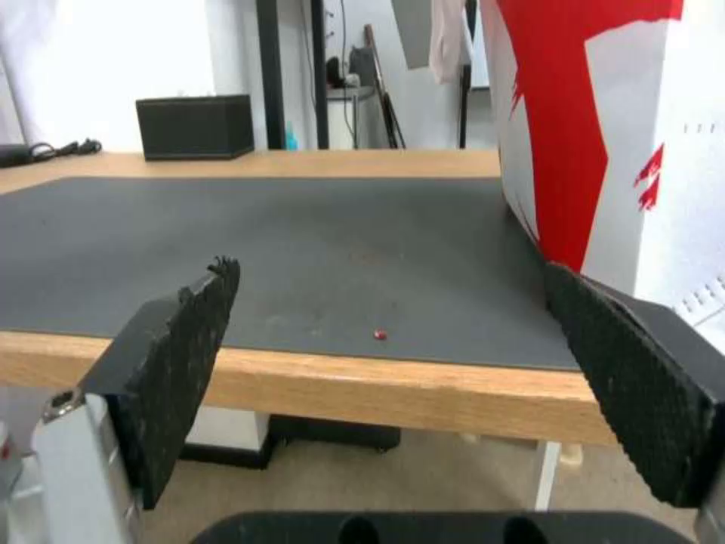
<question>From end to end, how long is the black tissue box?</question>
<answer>Approx. 228 mm.</answer>
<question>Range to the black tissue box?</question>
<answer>Approx. 759 mm.</answer>
